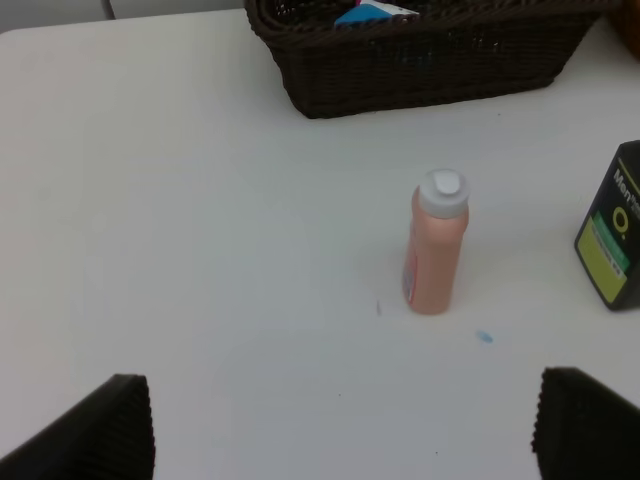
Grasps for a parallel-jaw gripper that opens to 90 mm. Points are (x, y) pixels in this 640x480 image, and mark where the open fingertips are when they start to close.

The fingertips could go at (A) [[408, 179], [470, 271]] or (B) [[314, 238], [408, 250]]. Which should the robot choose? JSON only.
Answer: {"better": "A", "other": "misses"}

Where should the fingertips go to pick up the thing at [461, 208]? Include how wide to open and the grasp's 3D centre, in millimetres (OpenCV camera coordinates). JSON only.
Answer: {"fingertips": [[391, 215], [486, 228]], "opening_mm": 56, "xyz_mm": [68, -13, 365]}

